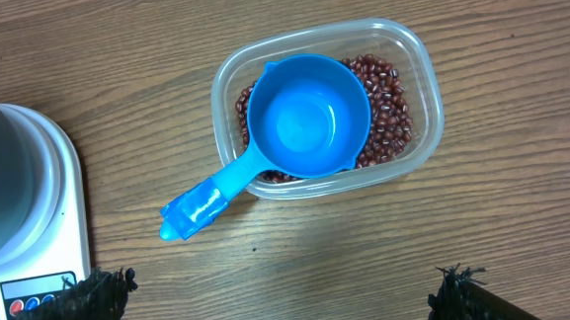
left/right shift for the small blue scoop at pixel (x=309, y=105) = right by 2.0 cm
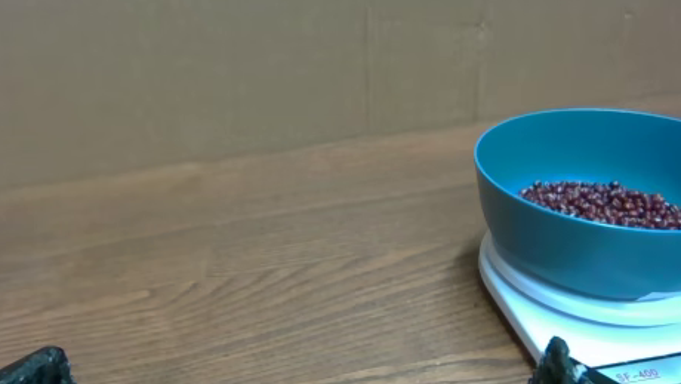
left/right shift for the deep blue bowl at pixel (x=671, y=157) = right by 25.9 cm
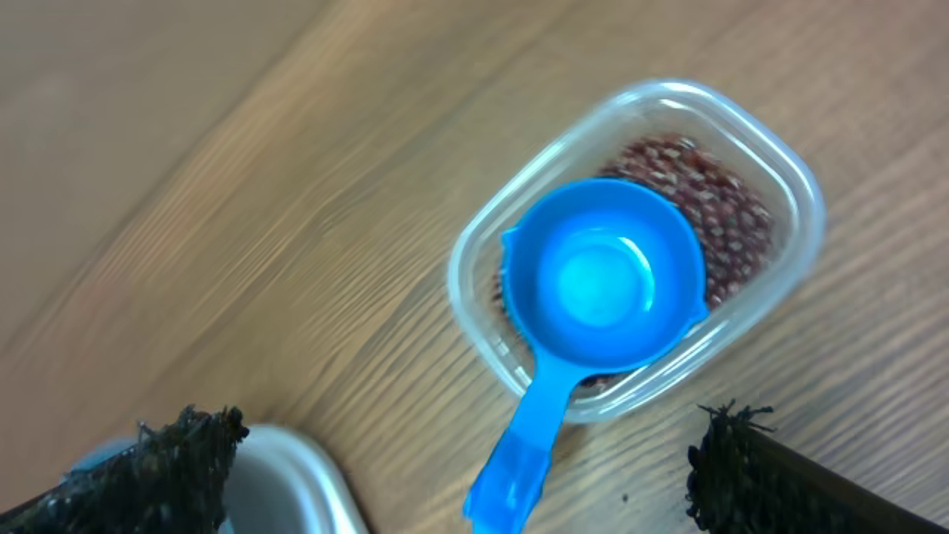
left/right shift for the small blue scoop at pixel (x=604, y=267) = right by 6.9 cm
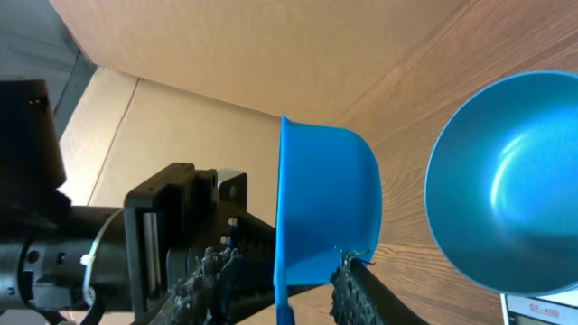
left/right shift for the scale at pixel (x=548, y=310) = right by 22.2 cm
